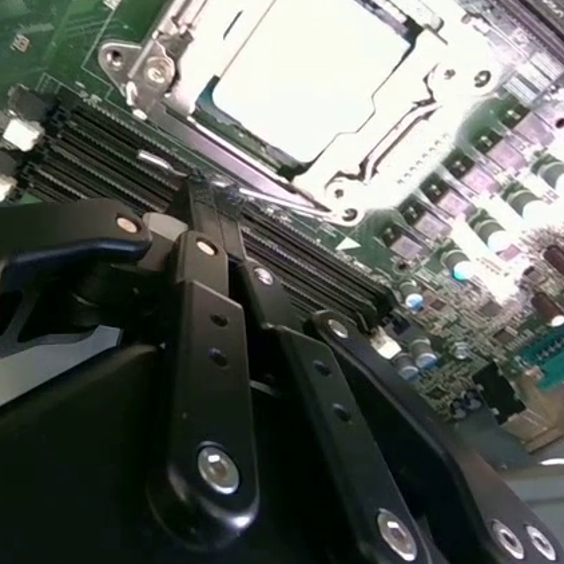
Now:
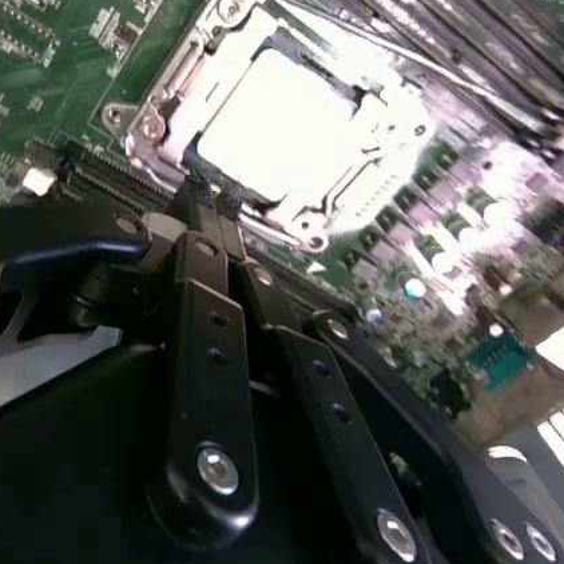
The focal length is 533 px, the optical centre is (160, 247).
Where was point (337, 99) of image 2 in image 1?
[385, 36]
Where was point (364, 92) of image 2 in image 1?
[419, 29]
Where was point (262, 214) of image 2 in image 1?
[289, 180]
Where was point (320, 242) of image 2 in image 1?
[354, 214]
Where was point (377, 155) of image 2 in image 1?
[429, 109]
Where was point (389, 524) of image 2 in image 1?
on the gripper
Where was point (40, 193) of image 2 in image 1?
[25, 148]
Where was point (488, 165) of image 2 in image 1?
[562, 122]
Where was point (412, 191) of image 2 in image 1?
[467, 154]
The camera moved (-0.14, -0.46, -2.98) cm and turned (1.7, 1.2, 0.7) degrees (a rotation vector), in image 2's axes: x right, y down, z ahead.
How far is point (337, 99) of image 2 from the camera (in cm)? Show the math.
Match in image 1: (385, 36)
Lens distortion: small
Corrected for the turn = (385, 36) rotated by (-1.7, -1.2, -0.7) degrees = (367, 53)
Parallax in y = 53 − 99 = -46 px
Pixels from centre = 53 − 247 = -194 px
Depth = (focal length × move down − pixels from centre × move ahead) / parallax = (533 × (-0.46) − (-194) × (-2.98)) / (-46) = (-245.18 − 578.12) / (-46) = -823.3 / (-46) = 17.9 cm
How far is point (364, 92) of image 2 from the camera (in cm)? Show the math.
Match in image 1: (419, 29)
Lens distortion: small
Corrected for the turn = (419, 29) rotated by (-1.7, -1.2, -0.7) degrees = (400, 46)
Parallax in y = 46 − 92 = -46 px
Pixels from centre = 46 − 247 = -201 px
Depth = (focal length × move down − pixels from centre × move ahead) / parallax = (533 × (-0.46) − (-201) × (-2.98)) / (-46) = (-245.18 − 598.98) / (-46) = -844.16 / (-46) = 18.4 cm
